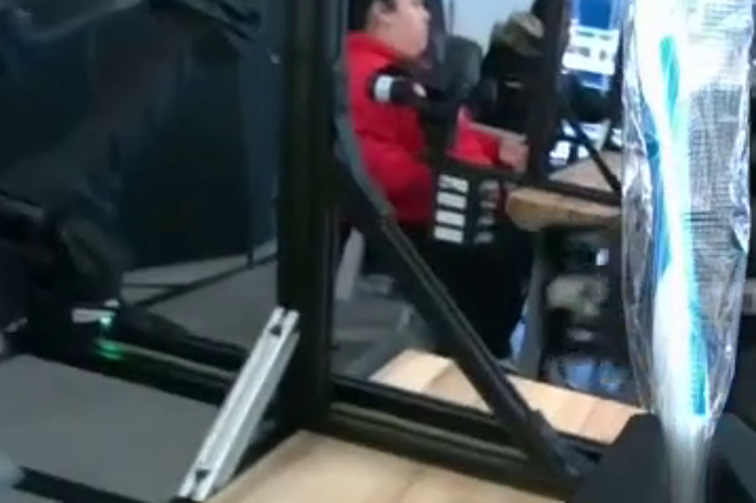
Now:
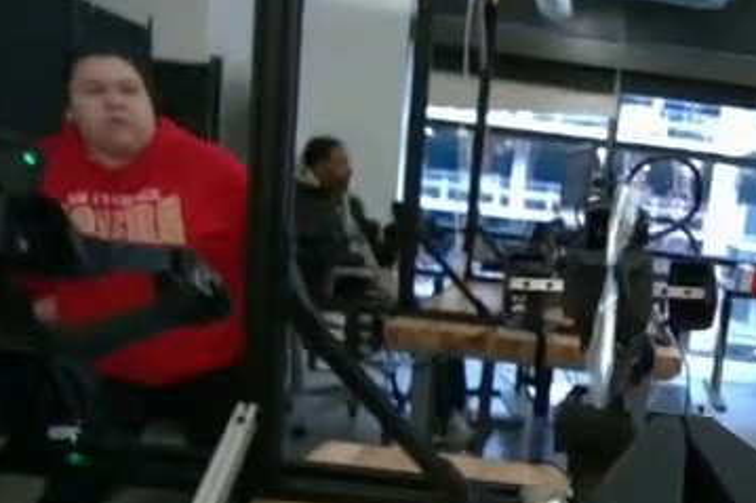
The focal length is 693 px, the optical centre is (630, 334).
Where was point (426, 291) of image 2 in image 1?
[560, 160]
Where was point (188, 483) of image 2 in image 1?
[221, 398]
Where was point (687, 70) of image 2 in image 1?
out of view
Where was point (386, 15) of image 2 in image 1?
out of view
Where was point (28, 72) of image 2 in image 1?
out of view
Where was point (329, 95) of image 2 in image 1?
out of view
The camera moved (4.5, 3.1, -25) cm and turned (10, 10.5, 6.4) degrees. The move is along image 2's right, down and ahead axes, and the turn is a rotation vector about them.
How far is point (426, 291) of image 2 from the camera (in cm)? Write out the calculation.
Same point in image 1: (560, 160)
Lens distortion: small
Corrected for the turn = (560, 160) rotated by (-10, -10.5, -6.4) degrees = (419, 296)
Parallax in x = 419 - 426 = -7 px, too small to triangulate
Depth by eye ≈ 210.2 cm
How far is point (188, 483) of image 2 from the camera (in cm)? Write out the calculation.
Same point in image 1: (221, 398)
Lens distortion: small
Corrected for the turn = (221, 398) rotated by (-10, -10.5, -6.4) degrees = (23, 605)
Parallax in x = 23 - 188 = -165 px
Pixels from centre = 23 - 630 = -607 px
Depth = (focal length * move right - pixels from centre * move ahead) / parallax = (693 * 4.5 - (-607) * (-25)) / (-165) = (3118.5 - 15175) / (-165) = -12056.5 / (-165) = 73.1 cm
